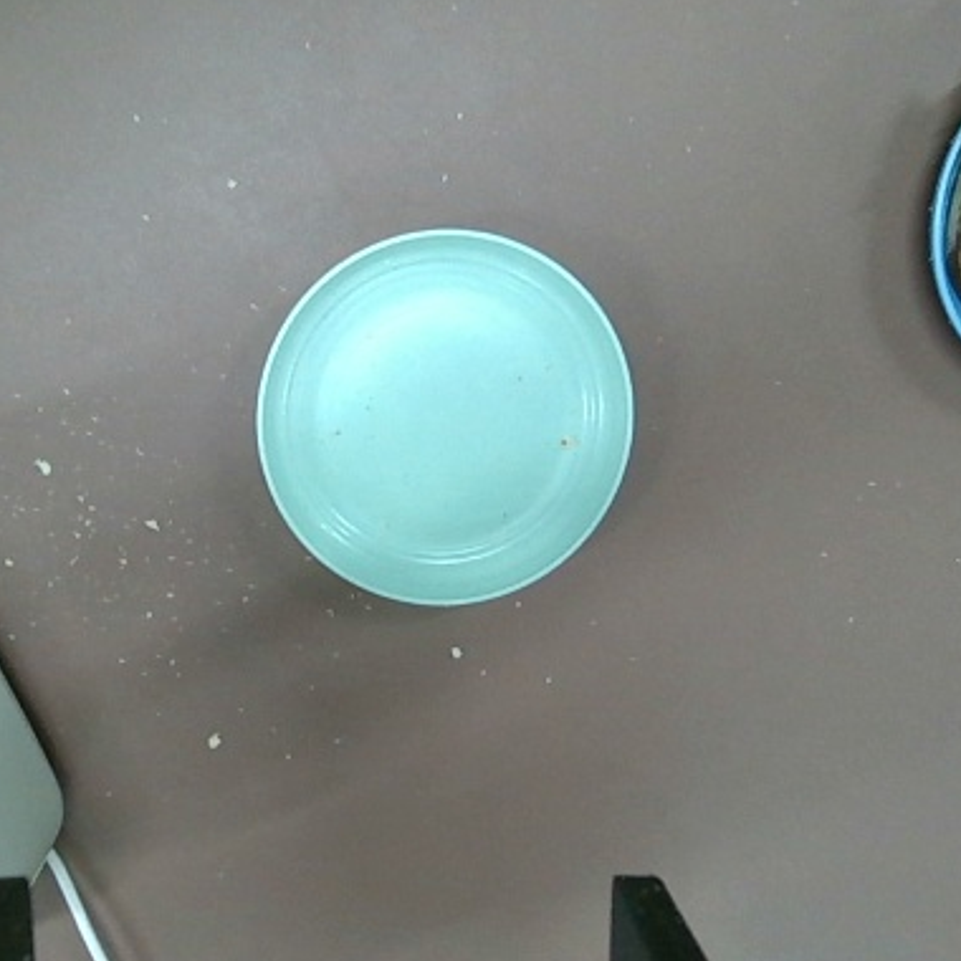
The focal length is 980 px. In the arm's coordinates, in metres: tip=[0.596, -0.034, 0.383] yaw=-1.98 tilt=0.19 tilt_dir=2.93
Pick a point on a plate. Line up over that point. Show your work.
Plate: at (443, 413)
Where the gripper would land: (340, 450)
Gap right in the picture ~ 0.056 m
Gap up in the picture ~ 0.019 m
Picture right, in the arm's axes = (cos(yaw), sin(yaw)) = (cos(-1.98), sin(-1.98)) = (-0.398, -0.917)
Picture up, in the arm's axes = (-sin(yaw), cos(yaw)) = (0.917, -0.398)
Move = gap right * picture right + gap up * picture up = 0.056 * (-0.398, -0.917) + 0.019 * (0.917, -0.398) = (-0.005, -0.059) m
Goal = tip + move = (0.596, -0.034) + (-0.005, -0.059) = (0.591, -0.093) m
Distance to move = sqrt((-0.005)**2 + (-0.059)**2) = 0.059 m
Lined up already (within 0.02 m)? 0.059 >= 0.02, so no
